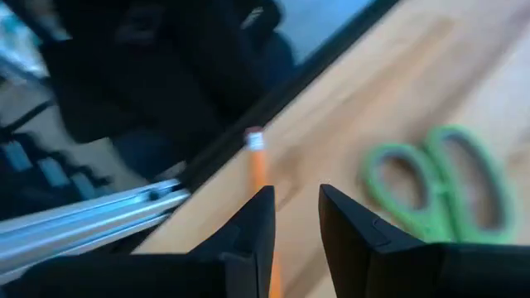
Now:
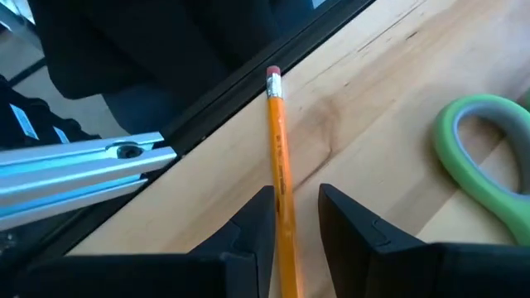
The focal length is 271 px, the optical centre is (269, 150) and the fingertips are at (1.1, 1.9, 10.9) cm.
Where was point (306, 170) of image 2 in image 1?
[280, 199]
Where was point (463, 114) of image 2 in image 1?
[383, 157]
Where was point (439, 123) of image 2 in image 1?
[368, 164]
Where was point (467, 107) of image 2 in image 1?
[384, 152]
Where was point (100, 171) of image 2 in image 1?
[128, 214]
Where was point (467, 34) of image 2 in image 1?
[386, 97]
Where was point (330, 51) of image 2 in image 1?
[291, 113]
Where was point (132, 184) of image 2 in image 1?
[154, 219]
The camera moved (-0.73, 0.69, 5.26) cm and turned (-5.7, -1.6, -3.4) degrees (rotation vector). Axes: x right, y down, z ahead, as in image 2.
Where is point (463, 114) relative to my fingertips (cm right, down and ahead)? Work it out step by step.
Same point in image 1: (383, 157)
Lens distortion: small
With the camera's turn undone = (383, 157) rotated by (5.7, 1.6, 3.4) degrees = (392, 137)
Shift in x = 392 - 463 = -71 px
Pixels from centre = 392 - 269 = 123 px
Depth = (focal length * move right - pixels from centre * move ahead) / shift = (271 * (-0.73) - 123 * 5.26) / (-71) = (-197.83 - 646.98) / (-71) = -844.81 / (-71) = 11.9 cm
Right of the camera = (x - centre x) * depth / focal length = (463 - 269) * 11.9 / 271 = 8.5 cm
Down from the camera = (y - centre y) * depth / focal length = (114 - 150) * 11.9 / 271 = -1.6 cm
From the fingertips = (right, down, depth) - fingertips = (8.5, -1.6, 11.9) - (1.1, 1.9, 10.9) = (7.4, -3.5, 1.0) cm
Would the fingertips close on that exact spot? no
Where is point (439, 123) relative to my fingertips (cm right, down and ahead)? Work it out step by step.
Same point in image 1: (368, 164)
Lens distortion: small
With the camera's turn undone = (368, 164) rotated by (5.7, 1.6, 3.4) degrees = (376, 143)
Shift in x = 376 - 439 = -63 px
Pixels from centre = 376 - 269 = 107 px
Depth = (focal length * move right - pixels from centre * move ahead) / shift = (271 * (-0.73) - 107 * 5.26) / (-63) = (-197.83 - 562.82) / (-63) = -760.65 / (-63) = 12.1 cm
Right of the camera = (x - centre x) * depth / focal length = (439 - 269) * 12.1 / 271 = 7.6 cm
Down from the camera = (y - centre y) * depth / focal length = (123 - 150) * 12.1 / 271 = -1.2 cm
From the fingertips = (right, down, depth) - fingertips = (7.6, -1.2, 12.1) - (1.1, 1.9, 10.9) = (6.5, -3.1, 1.2) cm
Would the fingertips close on that exact spot? no
